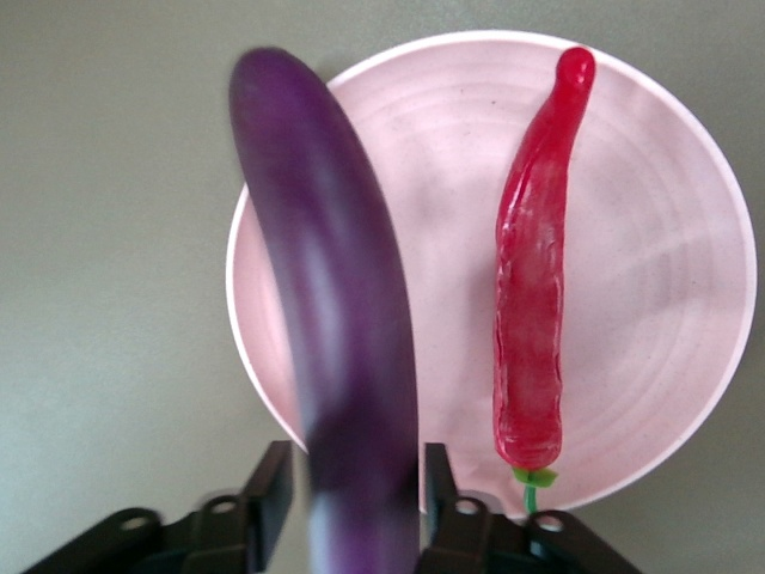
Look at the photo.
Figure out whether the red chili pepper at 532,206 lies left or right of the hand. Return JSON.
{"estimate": "right"}
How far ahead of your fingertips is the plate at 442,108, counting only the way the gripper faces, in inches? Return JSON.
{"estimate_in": 0.5}
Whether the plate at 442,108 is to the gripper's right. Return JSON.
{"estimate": true}
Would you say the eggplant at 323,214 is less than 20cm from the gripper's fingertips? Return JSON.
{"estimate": true}
